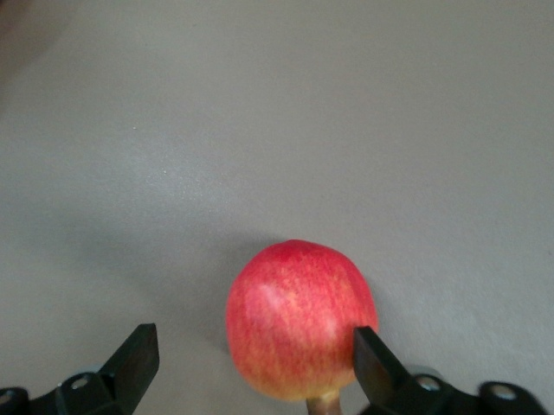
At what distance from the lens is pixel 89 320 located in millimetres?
218

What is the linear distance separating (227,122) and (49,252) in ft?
0.505

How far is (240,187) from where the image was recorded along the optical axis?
0.229 metres

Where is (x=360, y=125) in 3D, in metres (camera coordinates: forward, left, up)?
(0.230, -0.056, 0.057)

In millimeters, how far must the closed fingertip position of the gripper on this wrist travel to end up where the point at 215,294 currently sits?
59

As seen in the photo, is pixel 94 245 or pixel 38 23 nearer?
pixel 94 245

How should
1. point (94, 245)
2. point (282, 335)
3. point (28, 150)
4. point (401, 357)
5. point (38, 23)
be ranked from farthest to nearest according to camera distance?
point (38, 23), point (28, 150), point (94, 245), point (401, 357), point (282, 335)

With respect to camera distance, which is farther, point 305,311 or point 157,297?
point 157,297

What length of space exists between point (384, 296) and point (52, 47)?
315 millimetres

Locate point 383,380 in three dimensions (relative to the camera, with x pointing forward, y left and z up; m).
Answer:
(0.111, -0.035, -0.058)

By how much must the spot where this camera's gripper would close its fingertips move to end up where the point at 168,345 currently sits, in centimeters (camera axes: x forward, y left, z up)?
(4.6, 5.9, -2.6)

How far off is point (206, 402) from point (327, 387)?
93 millimetres

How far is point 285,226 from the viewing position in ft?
0.723

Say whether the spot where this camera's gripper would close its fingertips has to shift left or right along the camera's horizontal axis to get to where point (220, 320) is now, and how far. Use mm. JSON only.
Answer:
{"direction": "left", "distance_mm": 26}

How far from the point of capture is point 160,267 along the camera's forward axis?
8.72 inches

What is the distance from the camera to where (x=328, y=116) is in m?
0.234

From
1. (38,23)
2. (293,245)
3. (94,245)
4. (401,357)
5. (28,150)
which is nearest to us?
(293,245)

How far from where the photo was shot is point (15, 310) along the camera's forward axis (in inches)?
8.83

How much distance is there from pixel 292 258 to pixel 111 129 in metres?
0.178

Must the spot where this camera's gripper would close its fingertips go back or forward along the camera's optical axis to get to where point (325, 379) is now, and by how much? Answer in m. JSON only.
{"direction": "back", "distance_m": 0.021}

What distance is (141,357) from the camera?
13.2 centimetres

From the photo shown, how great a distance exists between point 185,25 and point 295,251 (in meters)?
0.208

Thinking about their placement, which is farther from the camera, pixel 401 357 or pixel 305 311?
pixel 401 357

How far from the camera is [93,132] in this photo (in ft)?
0.813

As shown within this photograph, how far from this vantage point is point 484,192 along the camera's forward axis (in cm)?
21.4

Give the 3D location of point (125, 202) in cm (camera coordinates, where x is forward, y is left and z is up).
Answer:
(23.4, 10.8, 0.4)

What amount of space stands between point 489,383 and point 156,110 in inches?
9.74
